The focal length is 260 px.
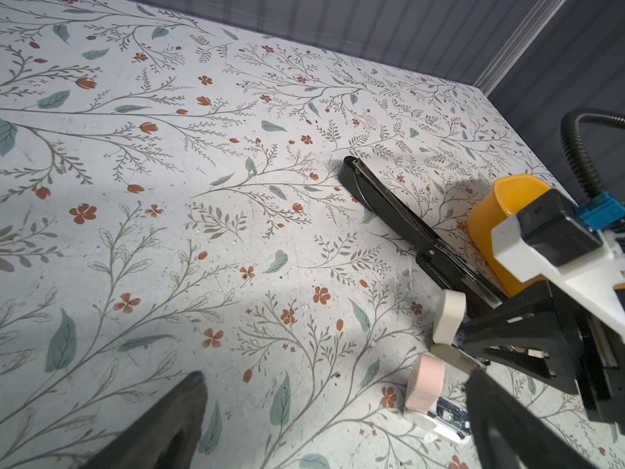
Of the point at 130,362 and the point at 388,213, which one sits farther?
the point at 388,213

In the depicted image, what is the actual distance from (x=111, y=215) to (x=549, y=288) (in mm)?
347

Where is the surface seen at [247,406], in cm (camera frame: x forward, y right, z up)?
(18.5, -4.3, -11.0)

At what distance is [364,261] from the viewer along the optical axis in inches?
10.89

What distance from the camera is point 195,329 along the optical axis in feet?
0.66

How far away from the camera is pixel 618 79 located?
1.620 ft

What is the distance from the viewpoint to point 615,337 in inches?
5.72

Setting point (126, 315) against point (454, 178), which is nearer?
point (126, 315)

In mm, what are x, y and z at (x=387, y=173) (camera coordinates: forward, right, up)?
(367, 108, 82)

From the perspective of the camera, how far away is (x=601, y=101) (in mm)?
519

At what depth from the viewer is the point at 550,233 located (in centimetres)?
13.7

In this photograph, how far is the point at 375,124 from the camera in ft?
1.39

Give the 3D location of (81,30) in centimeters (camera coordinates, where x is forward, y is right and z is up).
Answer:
(32.1, -25.9, 21.5)

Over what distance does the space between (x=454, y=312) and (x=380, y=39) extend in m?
0.58

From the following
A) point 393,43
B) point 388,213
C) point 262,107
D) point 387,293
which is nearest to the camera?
point 387,293

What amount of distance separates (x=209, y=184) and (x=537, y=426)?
27.4 cm

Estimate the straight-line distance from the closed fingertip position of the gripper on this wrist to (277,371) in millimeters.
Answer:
121

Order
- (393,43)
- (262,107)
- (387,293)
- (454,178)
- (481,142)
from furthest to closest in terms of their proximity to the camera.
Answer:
(393,43) → (481,142) → (454,178) → (262,107) → (387,293)

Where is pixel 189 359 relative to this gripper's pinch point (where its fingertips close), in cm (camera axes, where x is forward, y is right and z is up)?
(9.6, -9.2, -3.0)

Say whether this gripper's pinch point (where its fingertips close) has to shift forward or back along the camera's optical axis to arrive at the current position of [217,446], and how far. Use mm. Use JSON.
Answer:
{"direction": "forward", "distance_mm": 77}

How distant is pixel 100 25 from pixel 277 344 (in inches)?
15.84

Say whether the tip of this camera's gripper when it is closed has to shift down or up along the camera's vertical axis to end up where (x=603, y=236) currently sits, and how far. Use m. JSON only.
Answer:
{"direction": "up", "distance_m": 0.050}

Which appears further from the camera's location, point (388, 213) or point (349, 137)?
point (349, 137)

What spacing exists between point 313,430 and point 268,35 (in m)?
0.53

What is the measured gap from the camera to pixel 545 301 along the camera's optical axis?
0.601ft

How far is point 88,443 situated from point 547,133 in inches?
36.13

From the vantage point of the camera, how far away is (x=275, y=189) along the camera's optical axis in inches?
11.41
